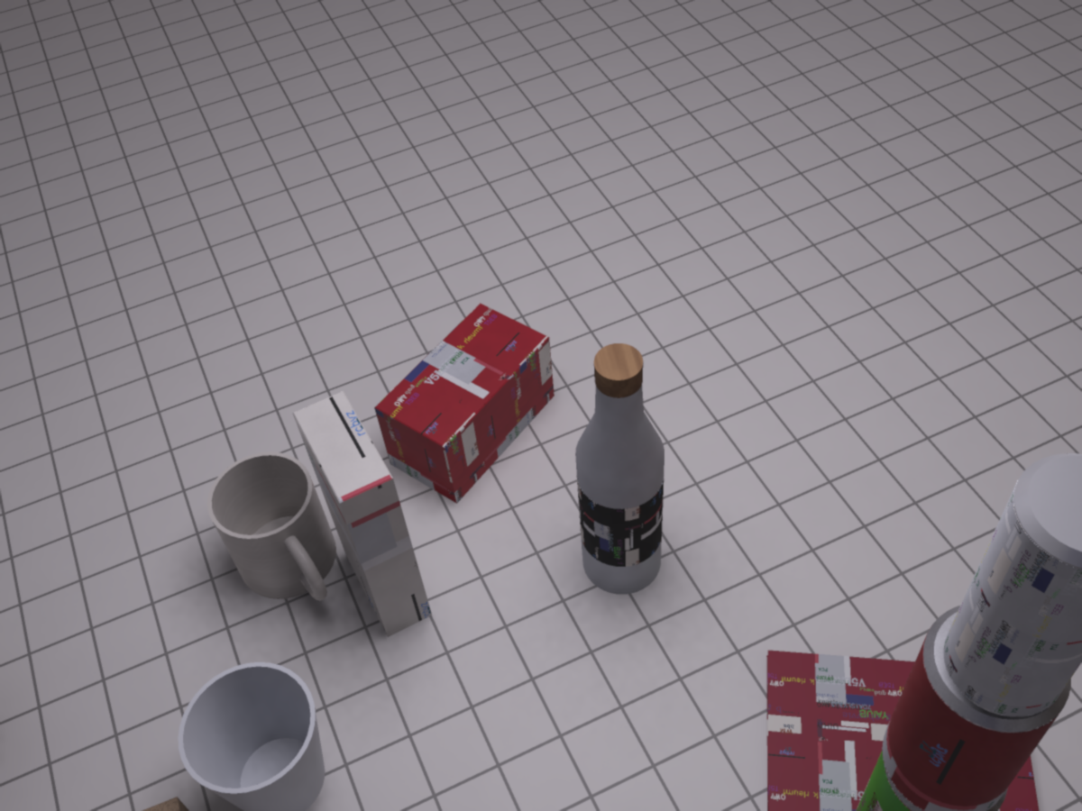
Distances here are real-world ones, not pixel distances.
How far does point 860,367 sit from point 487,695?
429mm

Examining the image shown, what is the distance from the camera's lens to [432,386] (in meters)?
0.89

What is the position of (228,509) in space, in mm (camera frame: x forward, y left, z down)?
(851, 236, 79)

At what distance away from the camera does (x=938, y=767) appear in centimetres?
55.7

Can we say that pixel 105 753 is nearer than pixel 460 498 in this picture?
Yes

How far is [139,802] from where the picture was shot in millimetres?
768

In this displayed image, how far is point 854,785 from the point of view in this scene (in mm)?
735

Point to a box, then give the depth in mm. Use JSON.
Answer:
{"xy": [364, 511], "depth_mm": 715}

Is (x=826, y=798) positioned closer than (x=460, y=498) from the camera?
Yes

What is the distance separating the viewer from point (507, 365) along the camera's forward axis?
2.935 ft

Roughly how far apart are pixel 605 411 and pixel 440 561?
238 millimetres

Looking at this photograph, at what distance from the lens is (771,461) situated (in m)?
0.91

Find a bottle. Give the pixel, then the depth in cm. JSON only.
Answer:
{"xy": [620, 478], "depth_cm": 73.4}

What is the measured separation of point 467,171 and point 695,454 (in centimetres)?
42.7

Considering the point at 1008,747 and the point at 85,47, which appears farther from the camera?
the point at 85,47

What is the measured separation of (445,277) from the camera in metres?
1.07

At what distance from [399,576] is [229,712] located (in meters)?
0.14

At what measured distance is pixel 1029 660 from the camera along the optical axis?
46.3cm

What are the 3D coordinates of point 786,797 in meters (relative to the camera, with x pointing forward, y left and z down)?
(0.732, -0.160, 0.255)
